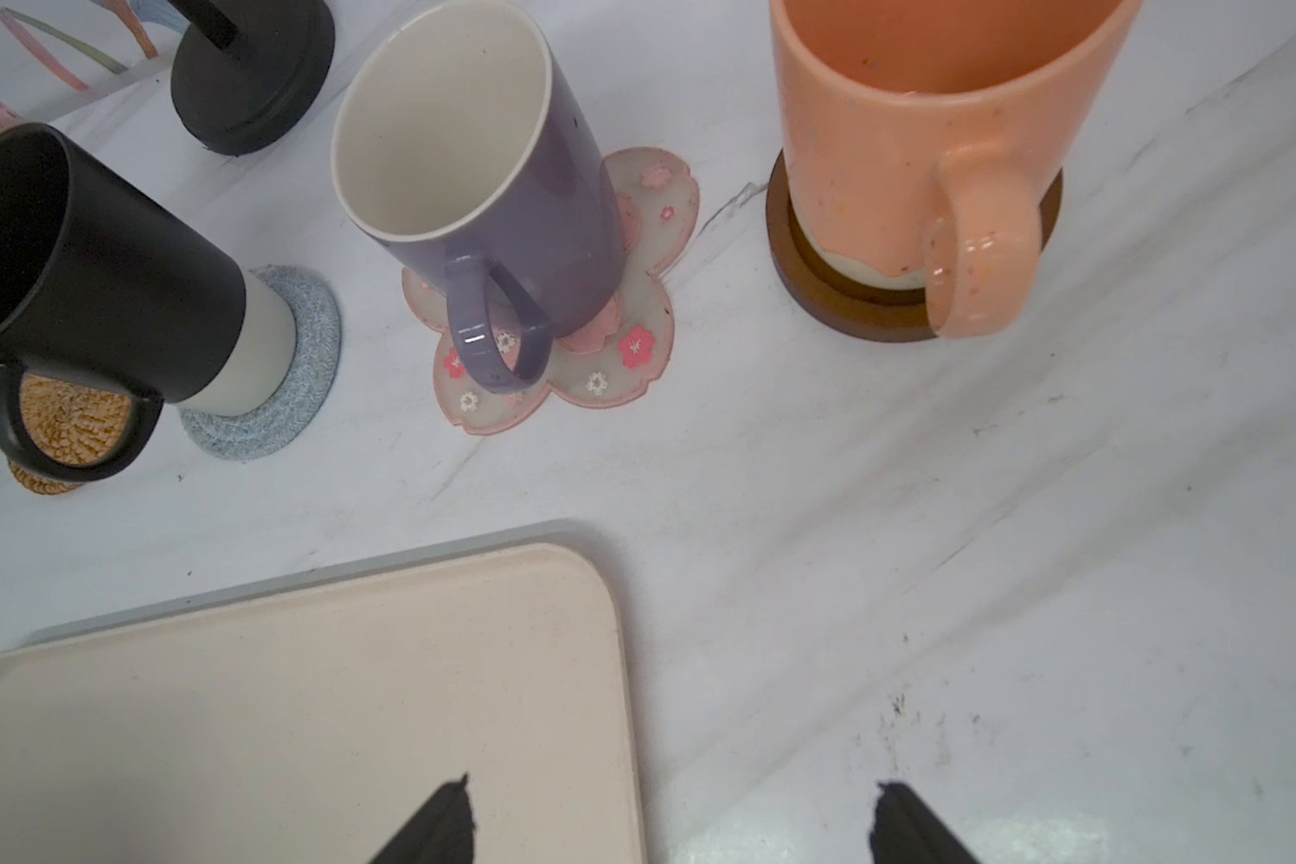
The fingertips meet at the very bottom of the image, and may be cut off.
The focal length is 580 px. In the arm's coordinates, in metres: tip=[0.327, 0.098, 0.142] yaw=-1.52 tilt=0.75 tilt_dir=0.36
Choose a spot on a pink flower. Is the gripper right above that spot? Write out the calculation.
Pink flower: at (636, 343)
Going straight down, the gripper lands at: (759, 721)
Gap right in the image ≈ -0.049 m
Gap up in the image ≈ 0.147 m
Image right, in the arm's axes = (cos(yaw), sin(yaw)) = (cos(-1.52), sin(-1.52)) = (0.051, -0.999)
Image up, in the arm's axes = (-sin(yaw), cos(yaw)) = (0.999, 0.051)
Move = gap right * image right + gap up * image up = -0.049 * (0.051, -0.999) + 0.147 * (0.999, 0.051) = (0.144, 0.056) m
Goal = tip + move = (0.327, 0.098) + (0.144, 0.056) = (0.471, 0.154) m
Length of the move = sqrt(0.144^2 + 0.056^2) = 0.155 m
Lined up (within 0.02 m)? 0.155 >= 0.02, so no
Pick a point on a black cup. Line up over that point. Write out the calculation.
Black cup: at (65, 283)
Going straight down, the gripper lands at: (759, 721)
Gap right in the image ≈ -0.231 m
Gap up in the image ≈ 0.144 m
Image right, in the arm's axes = (cos(yaw), sin(yaw)) = (cos(-1.52), sin(-1.52)) = (0.051, -0.999)
Image up, in the arm's axes = (-sin(yaw), cos(yaw)) = (0.999, 0.051)
Move = gap right * image right + gap up * image up = -0.231 * (0.051, -0.999) + 0.144 * (0.999, 0.051) = (0.132, 0.238) m
Goal = tip + move = (0.327, 0.098) + (0.132, 0.238) = (0.459, 0.336) m
Length of the move = sqrt(0.132^2 + 0.238^2) = 0.272 m
Lined up before the move (within 0.02 m)? 0.272 >= 0.02, so no
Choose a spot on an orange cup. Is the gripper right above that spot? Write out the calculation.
Orange cup: at (919, 102)
Going straight down, the gripper lands at: (759, 721)
Gap right in the image ≈ 0.055 m
Gap up in the image ≈ 0.140 m
Image right, in the arm's axes = (cos(yaw), sin(yaw)) = (cos(-1.52), sin(-1.52)) = (0.051, -0.999)
Image up, in the arm's axes = (-sin(yaw), cos(yaw)) = (0.999, 0.051)
Move = gap right * image right + gap up * image up = 0.055 * (0.051, -0.999) + 0.140 * (0.999, 0.051) = (0.143, -0.048) m
Goal = tip + move = (0.327, 0.098) + (0.143, -0.048) = (0.470, 0.050) m
Length of the move = sqrt(0.143^2 + (-0.048)^2) = 0.151 m
Lined up (within 0.02 m)? 0.151 >= 0.02, so no
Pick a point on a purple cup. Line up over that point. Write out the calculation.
Purple cup: at (463, 131)
Going straight down, the gripper lands at: (759, 721)
Gap right in the image ≈ -0.102 m
Gap up in the image ≈ 0.212 m
Image right, in the arm's axes = (cos(yaw), sin(yaw)) = (cos(-1.52), sin(-1.52)) = (0.051, -0.999)
Image up, in the arm's axes = (-sin(yaw), cos(yaw)) = (0.999, 0.051)
Move = gap right * image right + gap up * image up = -0.102 * (0.051, -0.999) + 0.212 * (0.999, 0.051) = (0.207, 0.113) m
Goal = tip + move = (0.327, 0.098) + (0.207, 0.113) = (0.534, 0.211) m
Length of the move = sqrt(0.207^2 + 0.113^2) = 0.236 m
Lined up before the move (within 0.02 m)? 0.236 >= 0.02, so no
